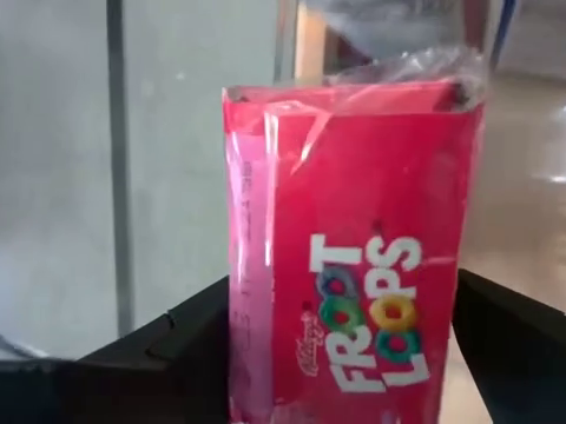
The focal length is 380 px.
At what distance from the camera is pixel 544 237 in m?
0.149

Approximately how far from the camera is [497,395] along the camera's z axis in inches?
3.03

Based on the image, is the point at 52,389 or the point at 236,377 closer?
the point at 52,389

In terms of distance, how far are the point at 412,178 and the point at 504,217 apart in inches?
4.92

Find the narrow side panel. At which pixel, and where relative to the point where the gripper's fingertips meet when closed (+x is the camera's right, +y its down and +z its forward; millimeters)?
(248, 299), offset (-26, -5, -42)

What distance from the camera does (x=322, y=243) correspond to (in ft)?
0.197

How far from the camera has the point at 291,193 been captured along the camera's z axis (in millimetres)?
60

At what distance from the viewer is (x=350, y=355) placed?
6.2 centimetres

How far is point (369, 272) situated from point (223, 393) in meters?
0.044

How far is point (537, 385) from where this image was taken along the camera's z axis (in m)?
0.065

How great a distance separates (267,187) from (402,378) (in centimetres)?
3.9

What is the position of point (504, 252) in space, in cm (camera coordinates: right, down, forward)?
(9.6, 1.8, 15.7)

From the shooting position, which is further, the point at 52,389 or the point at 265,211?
the point at 265,211

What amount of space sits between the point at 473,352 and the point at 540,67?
108 millimetres

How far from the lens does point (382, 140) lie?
0.056 metres

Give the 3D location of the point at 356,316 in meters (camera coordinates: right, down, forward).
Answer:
(0.012, 0.017, 0.061)

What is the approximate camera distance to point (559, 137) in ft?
0.467

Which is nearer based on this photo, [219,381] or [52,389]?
[52,389]
